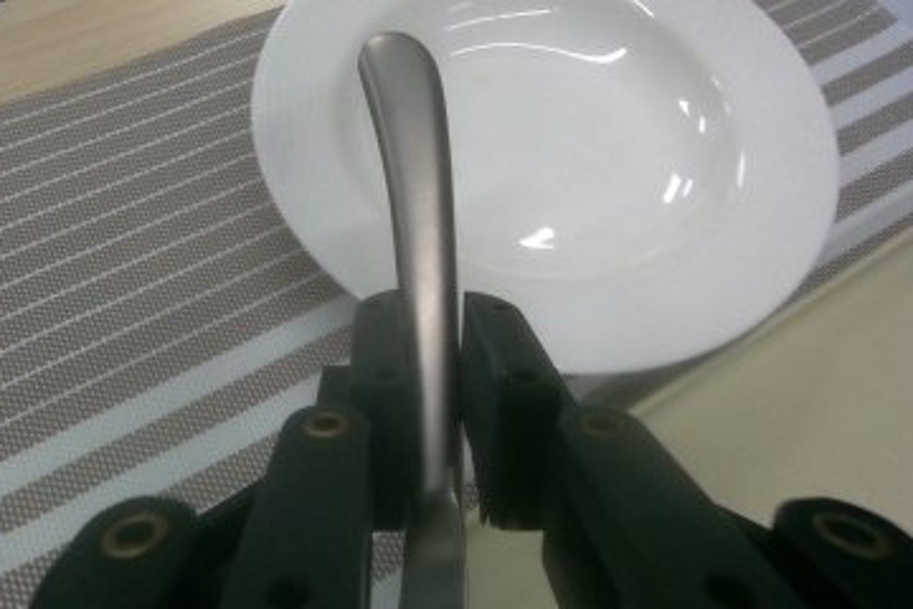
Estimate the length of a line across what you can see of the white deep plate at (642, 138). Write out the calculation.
Real size ~ 19.3 cm
Opposite edges: (270, 186), (835, 186)
Size in pixels = 835 - 270 = 565 px
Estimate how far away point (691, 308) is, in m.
0.174
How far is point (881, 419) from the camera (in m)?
0.187
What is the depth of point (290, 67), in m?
0.207
